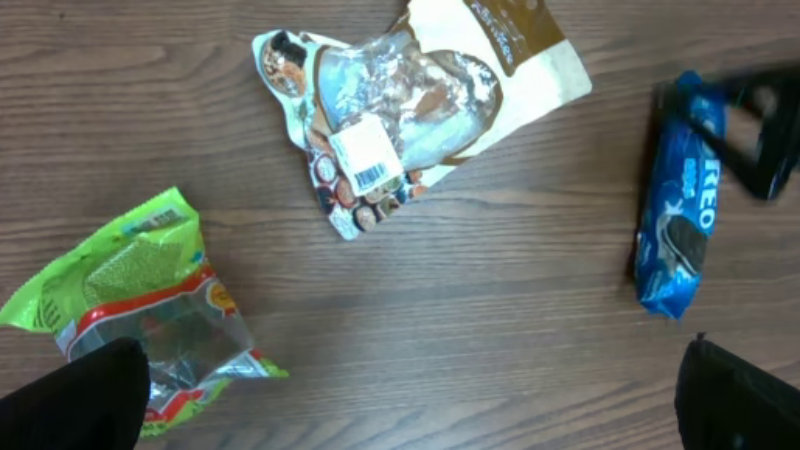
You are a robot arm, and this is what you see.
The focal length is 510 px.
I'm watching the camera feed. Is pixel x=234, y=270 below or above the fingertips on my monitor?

Above.

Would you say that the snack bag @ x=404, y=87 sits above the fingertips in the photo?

Yes.

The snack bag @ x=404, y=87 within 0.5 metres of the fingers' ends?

Yes.

